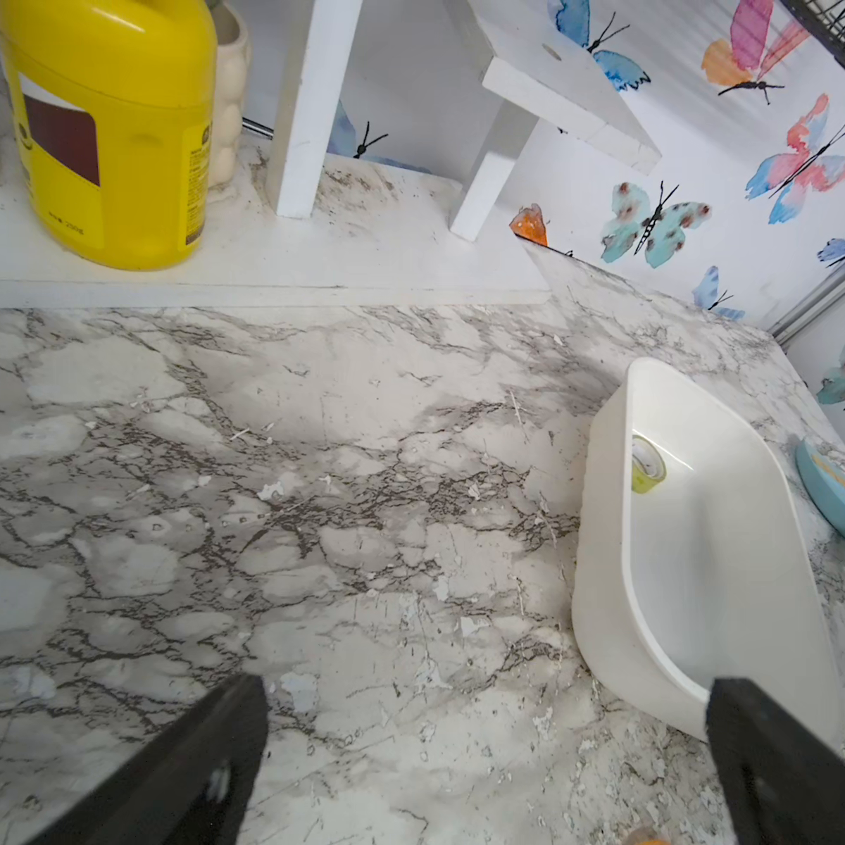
What's the left-right, up-down, front-back correction to get the jaws on the white stand at <298, 103>? Give it in inches.
4.2 in left, then 4.8 in up, then 10.2 in forward
How far would my fingertips travel in a straight line to get to the yellow bottle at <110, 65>? Give it in inches.
9.3 in
